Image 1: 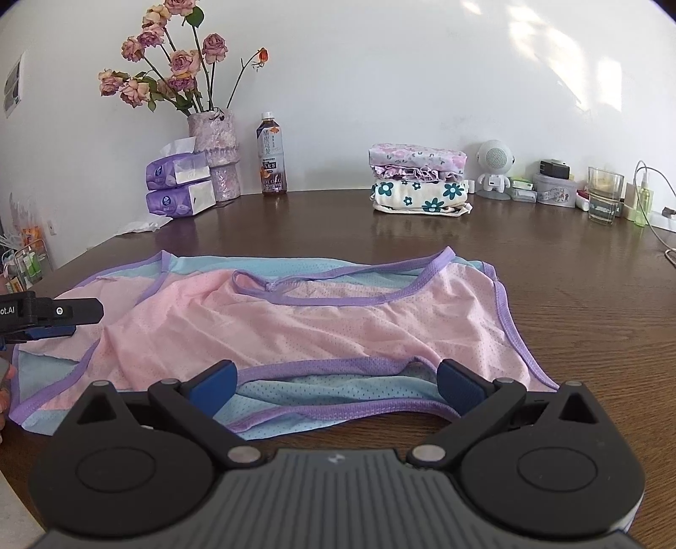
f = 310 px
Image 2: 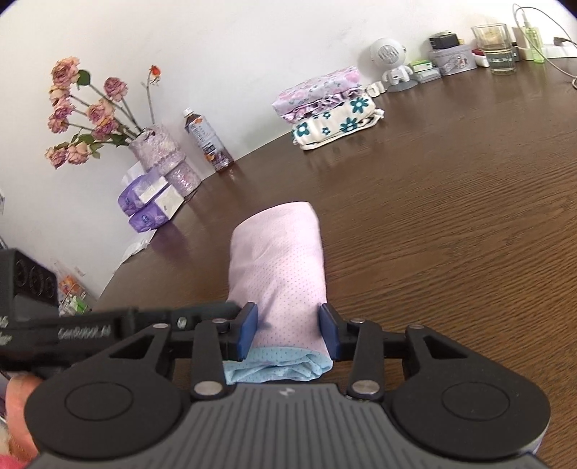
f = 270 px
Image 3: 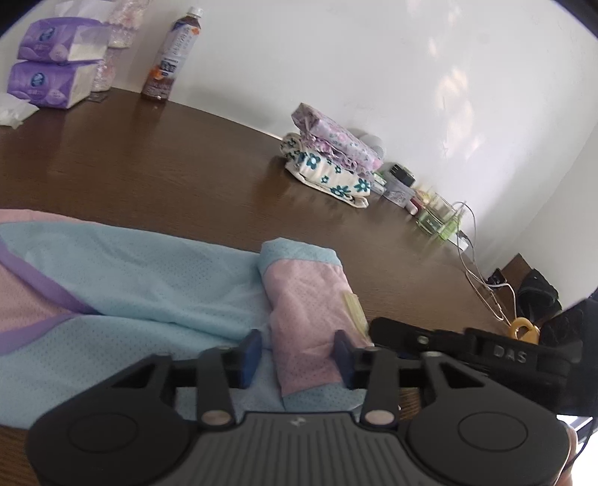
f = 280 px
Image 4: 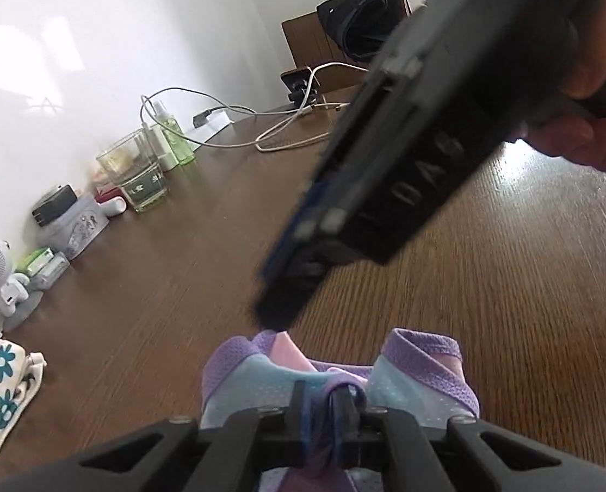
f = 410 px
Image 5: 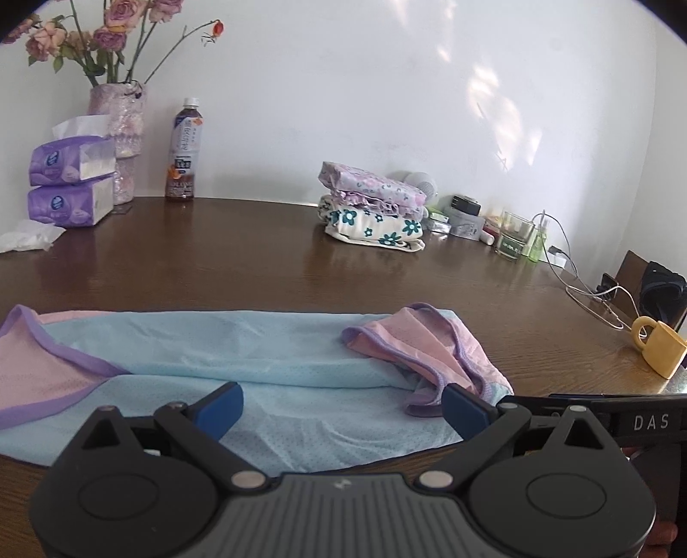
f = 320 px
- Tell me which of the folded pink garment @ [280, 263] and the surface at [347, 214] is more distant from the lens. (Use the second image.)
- The surface at [347, 214]
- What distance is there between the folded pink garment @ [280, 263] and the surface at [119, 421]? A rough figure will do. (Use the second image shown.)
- ~15 centimeters
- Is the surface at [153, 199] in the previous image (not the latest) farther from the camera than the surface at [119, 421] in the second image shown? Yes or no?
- Yes
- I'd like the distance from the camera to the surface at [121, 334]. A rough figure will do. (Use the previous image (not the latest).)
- ~31 centimeters
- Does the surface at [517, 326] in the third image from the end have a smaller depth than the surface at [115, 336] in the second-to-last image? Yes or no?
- No
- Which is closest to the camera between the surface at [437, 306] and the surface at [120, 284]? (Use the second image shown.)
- The surface at [437, 306]
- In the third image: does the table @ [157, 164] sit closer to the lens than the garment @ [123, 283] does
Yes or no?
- No
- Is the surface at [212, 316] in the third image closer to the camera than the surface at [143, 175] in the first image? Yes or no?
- Yes
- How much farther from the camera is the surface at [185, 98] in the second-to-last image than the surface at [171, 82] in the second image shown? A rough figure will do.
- 29 centimeters
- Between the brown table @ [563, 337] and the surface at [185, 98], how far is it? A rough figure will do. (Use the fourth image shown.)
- ~95 centimeters
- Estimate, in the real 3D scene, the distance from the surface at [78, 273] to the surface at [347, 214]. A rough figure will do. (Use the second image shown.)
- ~185 centimeters
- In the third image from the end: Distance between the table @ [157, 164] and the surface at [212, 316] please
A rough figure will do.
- ~21 centimeters
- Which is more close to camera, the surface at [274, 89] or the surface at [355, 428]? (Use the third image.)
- The surface at [355, 428]
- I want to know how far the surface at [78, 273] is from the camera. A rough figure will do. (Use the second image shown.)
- ~138 centimeters
